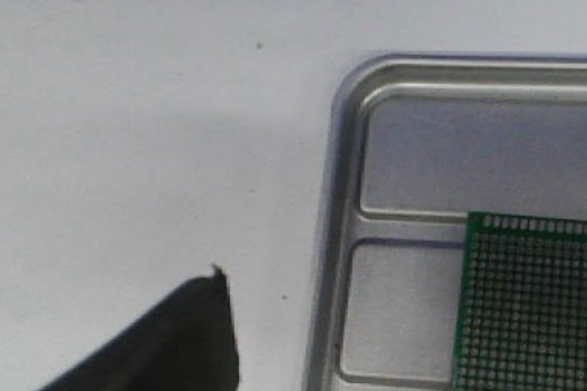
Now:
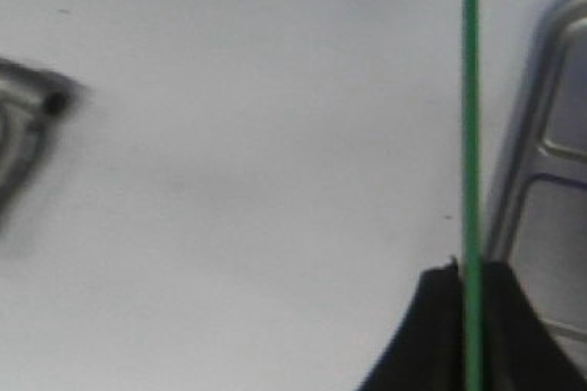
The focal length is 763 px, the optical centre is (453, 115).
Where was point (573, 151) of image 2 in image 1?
[388, 212]
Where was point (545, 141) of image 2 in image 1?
[362, 208]
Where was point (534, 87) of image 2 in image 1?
[343, 160]
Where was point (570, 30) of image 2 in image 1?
[368, 99]
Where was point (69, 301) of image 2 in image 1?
out of view
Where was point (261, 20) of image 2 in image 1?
[74, 142]
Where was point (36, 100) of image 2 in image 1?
out of view
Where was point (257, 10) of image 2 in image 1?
[68, 133]
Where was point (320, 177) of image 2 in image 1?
[152, 285]
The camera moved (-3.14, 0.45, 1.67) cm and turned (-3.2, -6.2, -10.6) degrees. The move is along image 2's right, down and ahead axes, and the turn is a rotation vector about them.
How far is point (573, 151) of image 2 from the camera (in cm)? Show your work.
Match in image 1: (388, 212)
Lens distortion: small
Corrected for the turn = (388, 212) rotated by (3.2, 6.2, 10.6) degrees = (458, 163)
Disparity in x = 458 - 573 = -115 px
Pixels from centre = 458 - 453 = 5 px
Depth = (focal length × move right - pixels from centre × move ahead) / disparity = (763 × (-3.14) - 5 × 1.67) / (-115) = (-2395.82 - 8.35) / (-115) = -2404.17 / (-115) = 20.9 cm
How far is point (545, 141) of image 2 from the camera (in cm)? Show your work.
Match in image 1: (362, 208)
Lens distortion: small
Corrected for the turn = (362, 208) rotated by (3.2, 6.2, 10.6) degrees = (433, 154)
Disparity in x = 433 - 545 = -112 px
Pixels from centre = 433 - 453 = -20 px
Depth = (focal length × move right - pixels from centre × move ahead) / disparity = (763 × (-3.14) - (-20) × 1.67) / (-112) = (-2395.82 - (-33.4)) / (-112) = -2362.42 / (-112) = 21.1 cm
